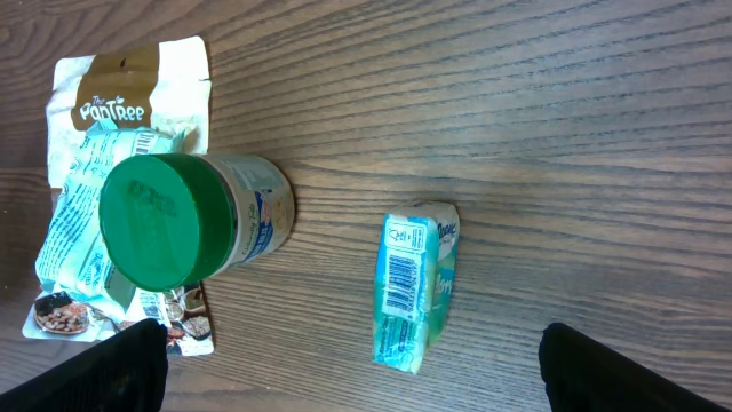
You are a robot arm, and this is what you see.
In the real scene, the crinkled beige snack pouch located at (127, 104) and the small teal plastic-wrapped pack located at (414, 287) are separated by 24.1cm, point to point.
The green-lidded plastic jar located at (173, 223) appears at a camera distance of 16.8cm.
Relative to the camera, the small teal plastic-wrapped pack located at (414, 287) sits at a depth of 16.5cm.
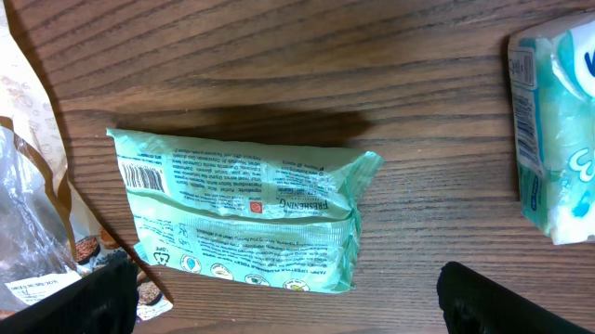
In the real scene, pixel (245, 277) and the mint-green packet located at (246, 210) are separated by 3.9cm, point to point.
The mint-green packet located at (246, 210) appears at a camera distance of 13.1cm.
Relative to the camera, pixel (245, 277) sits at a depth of 14.6cm.
